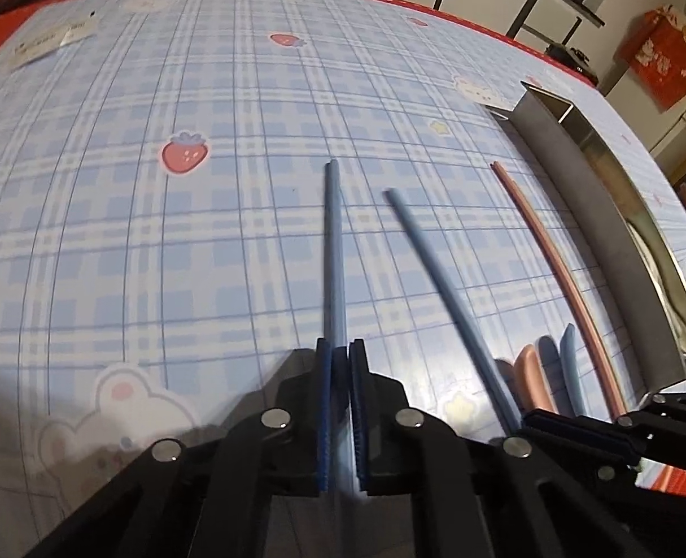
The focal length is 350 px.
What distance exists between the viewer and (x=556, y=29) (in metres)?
1.104

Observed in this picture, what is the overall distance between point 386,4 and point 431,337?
0.449 metres

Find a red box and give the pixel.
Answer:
(675,52)

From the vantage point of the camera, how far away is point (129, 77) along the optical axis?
173mm

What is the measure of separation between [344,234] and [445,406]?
8.9cm

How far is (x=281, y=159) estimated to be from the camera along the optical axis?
0.172 m

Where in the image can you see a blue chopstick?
(333, 244)

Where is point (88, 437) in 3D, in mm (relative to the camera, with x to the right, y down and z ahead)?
(-90, 58, 90)

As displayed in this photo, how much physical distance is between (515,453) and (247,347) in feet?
0.318

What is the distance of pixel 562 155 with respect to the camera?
0.230 meters

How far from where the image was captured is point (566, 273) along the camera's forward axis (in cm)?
19.0

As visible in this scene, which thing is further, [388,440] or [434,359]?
[434,359]

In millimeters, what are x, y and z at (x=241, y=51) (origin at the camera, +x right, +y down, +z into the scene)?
(-76, -171, 214)

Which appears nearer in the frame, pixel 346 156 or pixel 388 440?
pixel 388 440

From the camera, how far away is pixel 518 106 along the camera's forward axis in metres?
0.261

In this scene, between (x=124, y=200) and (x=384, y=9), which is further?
(x=384, y=9)

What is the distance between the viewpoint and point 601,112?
460 mm

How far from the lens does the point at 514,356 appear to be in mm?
157

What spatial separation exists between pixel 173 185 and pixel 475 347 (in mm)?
161
